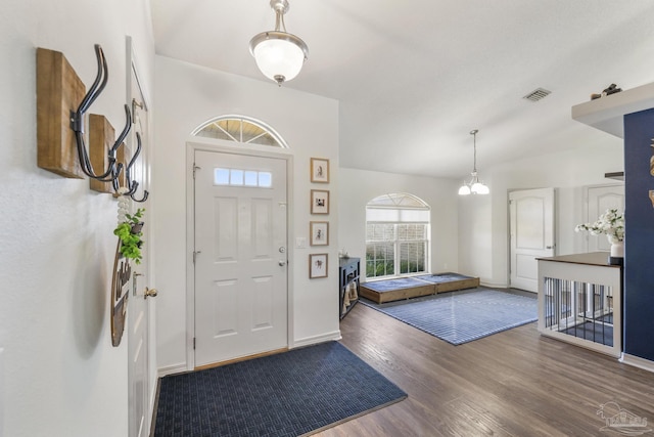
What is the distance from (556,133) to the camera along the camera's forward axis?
4.71 metres

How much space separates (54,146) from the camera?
1.56ft

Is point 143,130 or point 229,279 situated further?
point 229,279

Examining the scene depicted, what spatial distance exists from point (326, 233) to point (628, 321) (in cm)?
309

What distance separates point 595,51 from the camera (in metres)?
2.94

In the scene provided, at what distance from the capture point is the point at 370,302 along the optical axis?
4863mm

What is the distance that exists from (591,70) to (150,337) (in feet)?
17.1

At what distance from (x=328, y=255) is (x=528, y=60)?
2.99 m

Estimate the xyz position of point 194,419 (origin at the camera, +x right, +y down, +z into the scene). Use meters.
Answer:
(-0.93, 1.41, 1.97)

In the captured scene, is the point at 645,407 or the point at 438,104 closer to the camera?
the point at 645,407

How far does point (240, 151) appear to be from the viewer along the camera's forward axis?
110 inches

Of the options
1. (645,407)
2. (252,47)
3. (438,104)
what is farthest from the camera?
(438,104)

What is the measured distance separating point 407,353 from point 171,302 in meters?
2.39

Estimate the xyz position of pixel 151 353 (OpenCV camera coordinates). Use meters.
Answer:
(-1.35, 1.04, 2.16)

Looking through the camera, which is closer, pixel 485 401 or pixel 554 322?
pixel 485 401

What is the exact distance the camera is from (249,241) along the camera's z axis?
284cm

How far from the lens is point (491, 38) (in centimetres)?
258

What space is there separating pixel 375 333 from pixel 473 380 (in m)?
1.25

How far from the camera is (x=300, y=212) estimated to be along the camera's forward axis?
306 cm

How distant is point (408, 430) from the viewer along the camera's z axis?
1.88 metres

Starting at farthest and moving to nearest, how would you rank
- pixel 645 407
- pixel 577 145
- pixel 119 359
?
1. pixel 577 145
2. pixel 645 407
3. pixel 119 359

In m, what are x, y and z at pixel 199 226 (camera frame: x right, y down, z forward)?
(-1.20, 0.08, 2.64)

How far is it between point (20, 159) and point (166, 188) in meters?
2.27
